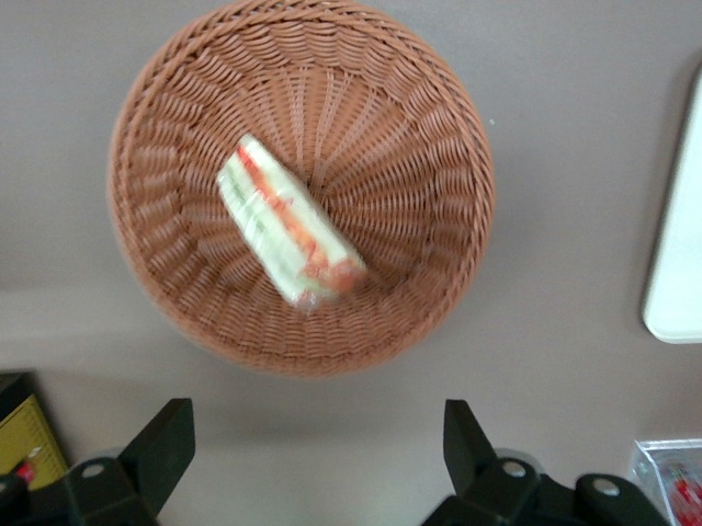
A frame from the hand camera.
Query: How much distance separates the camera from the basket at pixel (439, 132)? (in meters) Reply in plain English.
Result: Close to 0.326 metres.
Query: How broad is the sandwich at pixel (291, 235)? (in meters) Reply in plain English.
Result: My estimate is 0.054 metres.
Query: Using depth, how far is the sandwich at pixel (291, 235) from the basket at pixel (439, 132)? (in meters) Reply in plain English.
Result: The distance is about 0.144 metres.
